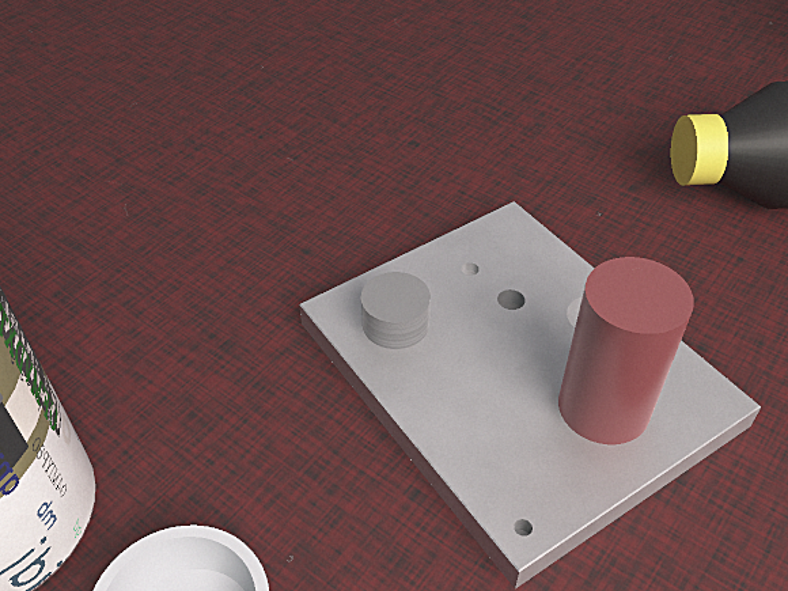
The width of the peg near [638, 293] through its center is 3 centimetres.
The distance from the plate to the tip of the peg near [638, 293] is 6 centimetres.
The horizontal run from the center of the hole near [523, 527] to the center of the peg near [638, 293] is 6 centimetres.
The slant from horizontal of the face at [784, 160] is 70°.
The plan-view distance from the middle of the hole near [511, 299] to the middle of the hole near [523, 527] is 10 centimetres.
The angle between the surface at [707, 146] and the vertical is 43°.
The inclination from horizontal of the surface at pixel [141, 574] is 81°.
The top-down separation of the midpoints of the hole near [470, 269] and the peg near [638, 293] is 8 centimetres.
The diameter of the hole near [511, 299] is 1 centimetre.
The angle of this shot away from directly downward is 43°.
